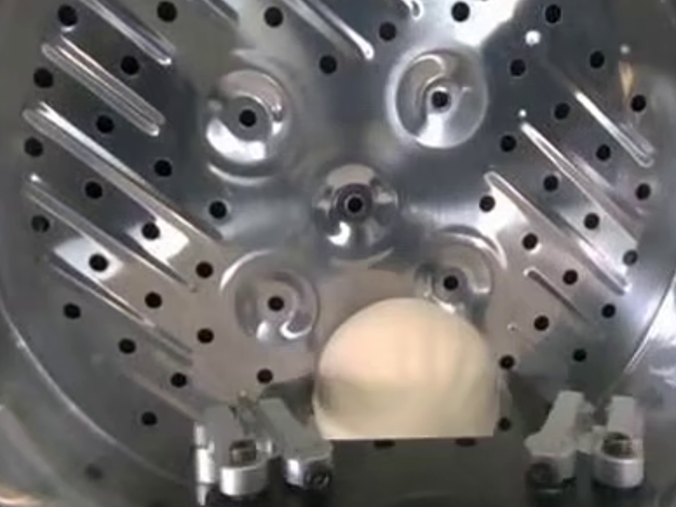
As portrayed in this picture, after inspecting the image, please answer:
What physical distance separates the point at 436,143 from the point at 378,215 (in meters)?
0.035

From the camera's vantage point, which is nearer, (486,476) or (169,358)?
(486,476)

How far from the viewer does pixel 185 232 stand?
0.226 meters

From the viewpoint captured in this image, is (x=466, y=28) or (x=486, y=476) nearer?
(x=486, y=476)

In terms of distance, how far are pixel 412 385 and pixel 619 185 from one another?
11.6cm

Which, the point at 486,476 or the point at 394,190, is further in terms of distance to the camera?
the point at 394,190

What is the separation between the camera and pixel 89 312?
232 millimetres

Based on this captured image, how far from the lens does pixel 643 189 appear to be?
8.73 inches

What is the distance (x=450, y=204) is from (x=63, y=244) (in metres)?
0.146

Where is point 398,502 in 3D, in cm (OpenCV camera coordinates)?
(1.5, 6.0, 13.7)

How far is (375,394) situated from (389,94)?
11.7 centimetres

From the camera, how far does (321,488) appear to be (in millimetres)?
144

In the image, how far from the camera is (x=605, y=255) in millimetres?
226

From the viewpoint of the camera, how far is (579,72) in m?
0.211

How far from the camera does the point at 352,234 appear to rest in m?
0.226

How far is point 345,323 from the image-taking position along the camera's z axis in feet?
0.811

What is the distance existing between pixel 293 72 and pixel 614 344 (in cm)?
17.0

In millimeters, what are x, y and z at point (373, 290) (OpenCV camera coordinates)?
(15, 15, 230)

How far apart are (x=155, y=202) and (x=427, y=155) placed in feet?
0.338

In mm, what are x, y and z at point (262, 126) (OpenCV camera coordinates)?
(-27, -46, 216)

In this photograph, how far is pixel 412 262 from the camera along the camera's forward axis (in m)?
0.228
